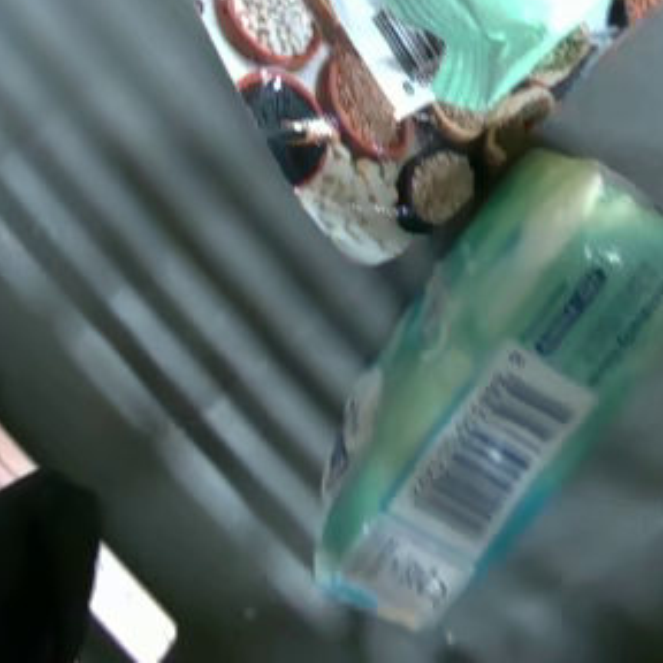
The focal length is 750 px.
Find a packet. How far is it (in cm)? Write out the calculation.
Location: (530, 332)
Edge pixels: (332, 593), (638, 198)
Apparent size = sqrt((638 - 332)^2 + (593 - 198)^2) = 500 px
Physical size ≈ 7.5 cm
Distance = focal length * physical size / apparent size = 750 * 7.5 / 500 = 11.2 cm
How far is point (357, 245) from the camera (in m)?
0.15
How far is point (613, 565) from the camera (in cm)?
16.6
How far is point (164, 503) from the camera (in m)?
0.17
